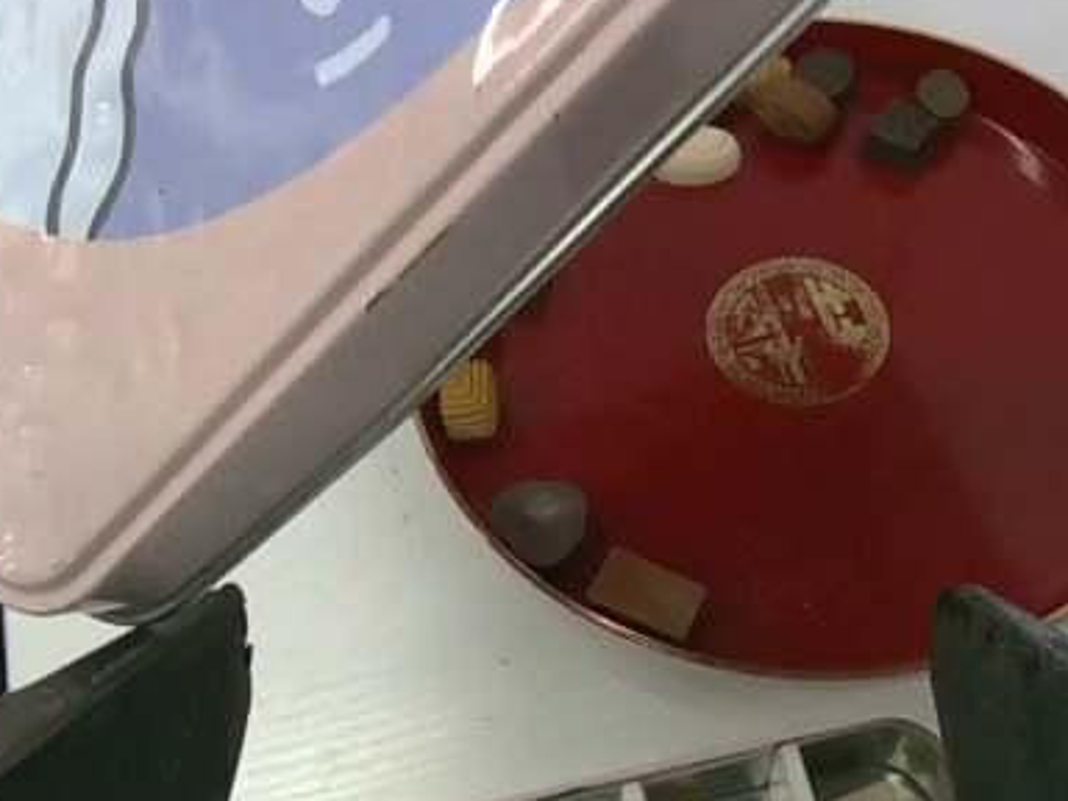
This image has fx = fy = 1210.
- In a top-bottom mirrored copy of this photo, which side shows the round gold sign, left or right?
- Right
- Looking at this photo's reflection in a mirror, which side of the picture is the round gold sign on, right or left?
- Left
